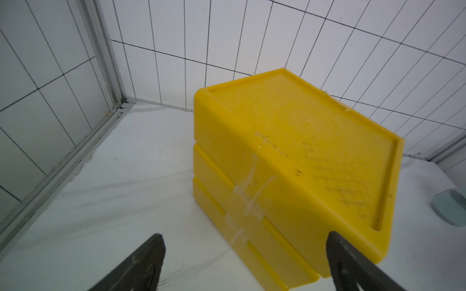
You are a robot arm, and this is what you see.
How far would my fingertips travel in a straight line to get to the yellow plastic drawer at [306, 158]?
9.2cm
